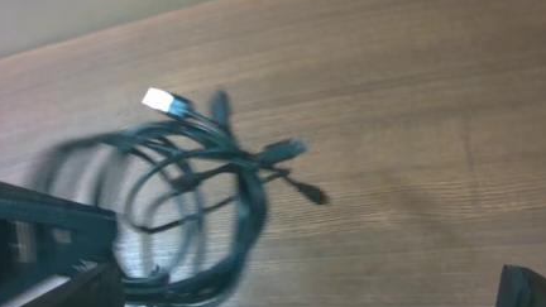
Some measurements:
Query: So how far away from us is the point at (418,109) in this picture (centimetres)? Return JSON.
Result: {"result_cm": 38.8}
Query: So how far away from us is the point at (255,84) in this picture (centimetres)? Return JSON.
Result: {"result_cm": 48.8}
Query: So how far away from us is the point at (314,24) in this picture (centimetres)? Return JSON.
Result: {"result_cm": 50.7}
Query: So how far away from us is the point at (34,153) in this picture (centimetres)? Return JSON.
Result: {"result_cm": 56.3}
Query: So how far away from us is the point at (84,245) in this picture (centimetres)? Return JSON.
Result: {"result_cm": 21.6}
Query: So how far away from us is the point at (273,202) in this picture (centimetres)? Return JSON.
Result: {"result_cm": 39.3}
Query: The point at (319,291) — depth (centimetres)? Return JSON.
Result: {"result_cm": 33.3}
